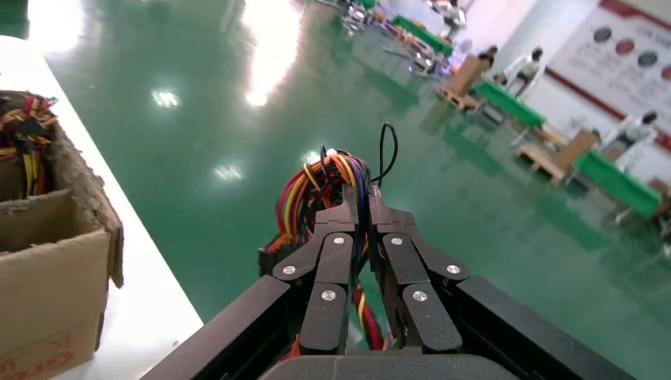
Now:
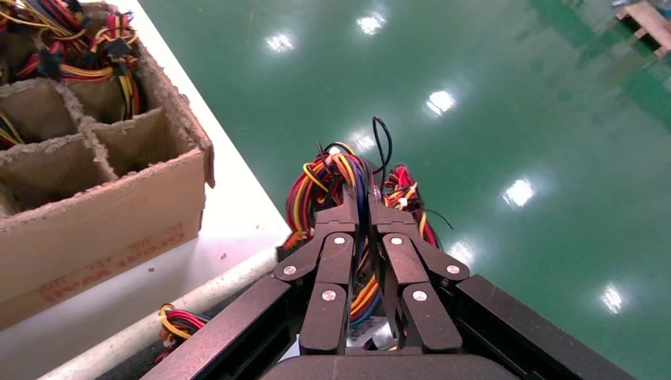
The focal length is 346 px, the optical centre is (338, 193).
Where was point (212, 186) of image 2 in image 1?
[118, 285]
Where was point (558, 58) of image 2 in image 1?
[477, 184]
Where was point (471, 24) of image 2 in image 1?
[401, 156]
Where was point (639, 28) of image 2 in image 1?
[533, 162]
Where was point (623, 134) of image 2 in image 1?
[546, 248]
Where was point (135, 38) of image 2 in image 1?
[53, 121]
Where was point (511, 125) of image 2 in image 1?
[448, 242]
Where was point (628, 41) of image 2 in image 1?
[528, 172]
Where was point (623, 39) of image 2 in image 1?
[524, 170]
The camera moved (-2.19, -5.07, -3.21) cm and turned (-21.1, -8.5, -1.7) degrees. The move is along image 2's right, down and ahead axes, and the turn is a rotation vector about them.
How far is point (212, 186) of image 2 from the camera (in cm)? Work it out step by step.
Match in image 1: (118, 285)
Lens distortion: small
With the camera's turn undone = (118, 285) rotated by (21.1, 8.5, 1.7) degrees = (188, 148)
Shift in y = 148 − 186 = -38 px
Pixels from centre = 148 − 193 = -45 px
Depth = (focal length × move down − pixels from centre × move ahead) ÷ shift = (346 × (-5.07) − (-45) × (-3.21)) ÷ (-38) = (-1754.22 − 144.45) ÷ (-38) = -1898.67 ÷ (-38) = 50.0 cm
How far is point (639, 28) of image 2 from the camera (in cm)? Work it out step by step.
Match in image 1: (533, 162)
Lens distortion: small
With the camera's turn undone = (533, 162) rotated by (21.1, 8.5, 1.7) degrees = (640, 19)
Shift in y = 19 − 28 = -9 px, too small to triangulate
Estimated depth ≈ 418.9 cm
